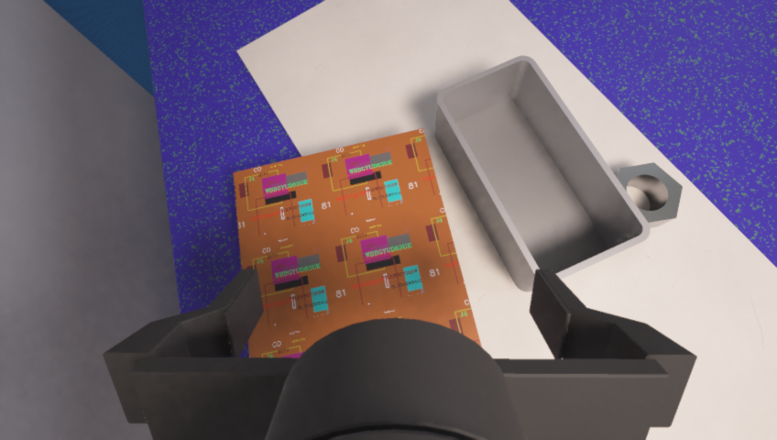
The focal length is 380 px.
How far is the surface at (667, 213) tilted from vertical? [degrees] 90°
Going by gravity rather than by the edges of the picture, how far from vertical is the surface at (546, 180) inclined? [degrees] 90°
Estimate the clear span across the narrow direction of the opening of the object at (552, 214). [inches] 2.4 inches
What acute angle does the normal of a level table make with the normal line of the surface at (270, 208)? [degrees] 0°
